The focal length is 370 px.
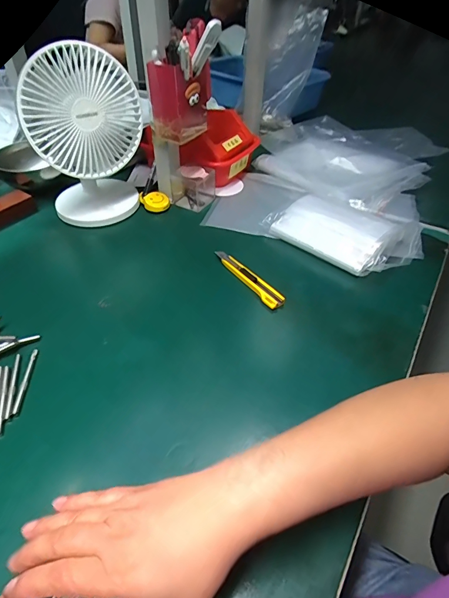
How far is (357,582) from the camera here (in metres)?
0.40

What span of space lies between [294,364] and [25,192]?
552mm

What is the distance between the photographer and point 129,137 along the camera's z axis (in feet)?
1.97

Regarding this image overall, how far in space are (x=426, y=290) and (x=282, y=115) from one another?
2.185 feet

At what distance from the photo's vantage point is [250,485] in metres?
0.24

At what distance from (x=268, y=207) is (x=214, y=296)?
0.18 metres

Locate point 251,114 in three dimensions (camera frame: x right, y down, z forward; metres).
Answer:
(0.065, -0.442, 0.896)

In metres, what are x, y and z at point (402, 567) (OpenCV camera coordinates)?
(0.196, 0.295, 0.413)

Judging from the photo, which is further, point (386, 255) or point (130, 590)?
point (386, 255)

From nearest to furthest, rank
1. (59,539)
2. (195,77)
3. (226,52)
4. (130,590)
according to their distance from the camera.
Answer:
(130,590)
(59,539)
(195,77)
(226,52)

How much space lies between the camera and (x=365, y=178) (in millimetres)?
637

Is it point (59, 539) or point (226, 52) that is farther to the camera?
point (226, 52)

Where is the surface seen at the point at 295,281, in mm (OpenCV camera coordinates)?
(110, -28, 577)

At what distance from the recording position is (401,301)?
462mm

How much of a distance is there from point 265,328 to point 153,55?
17.08 inches

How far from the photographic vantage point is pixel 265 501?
0.774 feet

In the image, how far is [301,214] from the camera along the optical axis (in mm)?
573

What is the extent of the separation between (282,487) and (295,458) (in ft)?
0.07

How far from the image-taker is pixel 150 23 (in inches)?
19.93

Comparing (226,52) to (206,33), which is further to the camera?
(226,52)

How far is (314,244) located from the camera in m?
0.55

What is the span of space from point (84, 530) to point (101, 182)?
608mm

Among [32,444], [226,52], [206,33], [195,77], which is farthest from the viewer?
[226,52]
